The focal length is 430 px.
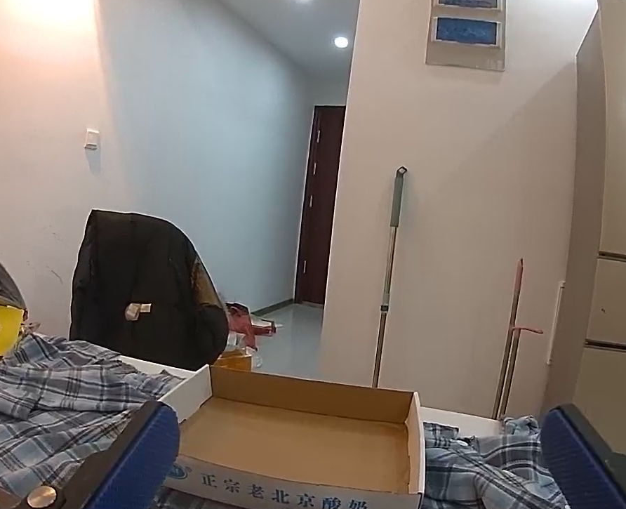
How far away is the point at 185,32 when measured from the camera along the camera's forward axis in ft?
8.215

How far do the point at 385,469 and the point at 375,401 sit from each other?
9.6 centimetres

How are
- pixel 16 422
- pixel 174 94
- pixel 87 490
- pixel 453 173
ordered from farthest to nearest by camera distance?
pixel 174 94 → pixel 453 173 → pixel 16 422 → pixel 87 490

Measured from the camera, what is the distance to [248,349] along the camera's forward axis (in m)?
2.703

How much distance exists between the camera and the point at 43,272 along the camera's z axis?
1795 millimetres

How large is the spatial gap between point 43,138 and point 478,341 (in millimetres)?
2116

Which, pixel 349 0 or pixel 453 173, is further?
pixel 349 0

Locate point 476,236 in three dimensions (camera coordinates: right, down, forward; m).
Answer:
(0.627, -0.075, 1.576)

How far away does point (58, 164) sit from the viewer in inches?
71.08

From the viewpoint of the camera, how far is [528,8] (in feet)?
4.752

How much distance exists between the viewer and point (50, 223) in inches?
71.44

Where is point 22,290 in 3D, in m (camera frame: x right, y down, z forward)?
(-1.367, 0.141, 1.684)

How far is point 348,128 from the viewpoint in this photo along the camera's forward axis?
1.760m

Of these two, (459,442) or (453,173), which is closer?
(459,442)

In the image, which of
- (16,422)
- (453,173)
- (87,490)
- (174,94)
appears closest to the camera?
(87,490)

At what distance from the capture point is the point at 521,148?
4.923 feet

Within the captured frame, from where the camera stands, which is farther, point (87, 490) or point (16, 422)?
point (16, 422)

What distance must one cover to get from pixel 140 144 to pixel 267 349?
1.682 metres

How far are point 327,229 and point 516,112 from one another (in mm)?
3194

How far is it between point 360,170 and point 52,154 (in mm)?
1452

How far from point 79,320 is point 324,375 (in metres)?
1.047

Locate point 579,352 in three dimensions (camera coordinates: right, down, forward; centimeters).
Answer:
(76.8, 27.9, 105.4)

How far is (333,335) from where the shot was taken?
1785 millimetres
